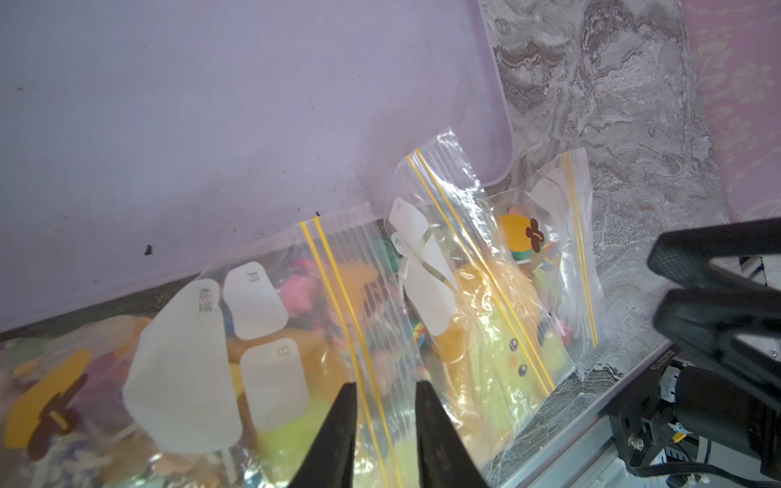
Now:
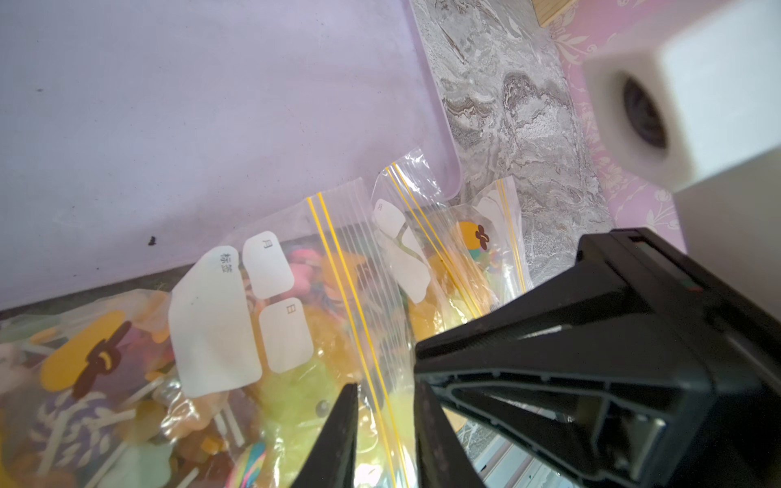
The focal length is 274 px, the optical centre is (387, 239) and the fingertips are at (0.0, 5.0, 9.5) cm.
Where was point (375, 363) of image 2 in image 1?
[379, 406]
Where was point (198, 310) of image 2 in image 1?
[168, 360]
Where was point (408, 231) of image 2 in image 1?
[431, 241]
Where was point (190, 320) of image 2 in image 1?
[157, 374]
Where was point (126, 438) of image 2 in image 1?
[108, 481]
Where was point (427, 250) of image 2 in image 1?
[456, 259]
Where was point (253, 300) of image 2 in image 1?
[236, 342]
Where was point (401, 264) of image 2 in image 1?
[419, 285]
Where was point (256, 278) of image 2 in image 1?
[240, 317]
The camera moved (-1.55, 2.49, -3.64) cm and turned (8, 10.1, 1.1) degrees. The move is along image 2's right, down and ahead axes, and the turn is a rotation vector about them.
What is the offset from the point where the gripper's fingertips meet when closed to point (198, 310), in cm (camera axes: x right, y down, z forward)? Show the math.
Match in image 1: (168, 360)
Lens distortion: small
Corrected for the turn = (168, 360) rotated by (-8, -10.1, -1.1) degrees = (52, 445)
Disparity in x = 52 − 198 = -146 px
Pixels from centre = 52 − 387 = -335 px
Depth = (focal length × move right − pixels from centre × move ahead) / disparity = (274 × (-1.55) − (-335) × (-3.64)) / (-146) = (-424.7 − 1219.4) / (-146) = -1644.1 / (-146) = 11.3 cm
Right of the camera ≈ -7.8 cm
Down from the camera ≈ 2.7 cm
Offset = (right, down, depth) − fingertips = (-7.8, 2.7, 11.3) − (0.0, 5.0, 9.5) = (-7.8, -2.3, 1.8) cm
Is that point where the fingertips would close? no
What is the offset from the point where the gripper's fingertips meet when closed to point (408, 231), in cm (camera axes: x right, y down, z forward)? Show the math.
Match in image 1: (431, 241)
Lens distortion: small
Corrected for the turn = (431, 241) rotated by (-8, -10.1, -1.1) degrees = (383, 279)
Disparity in y = 279 − 231 = 48 px
Pixels from centre = 279 − 239 = 40 px
Depth = (focal length × move down − pixels from centre × move ahead) / disparity = (274 × 2.49 − 40 × (-3.64)) / 48 = (682.26 − (-145.6)) / 48 = 827.86 / 48 = 17.2 cm
Right of the camera = (x − centre x) × depth / focal length = (408 − 387) × 17.2 / 274 = 1.3 cm
Down from the camera = (y − centre y) × depth / focal length = (231 − 239) × 17.2 / 274 = -0.5 cm
Offset = (right, down, depth) − fingertips = (1.3, -0.5, 17.2) − (0.0, 5.0, 9.5) = (1.3, -5.5, 7.7) cm
Is that point where the fingertips would close? no
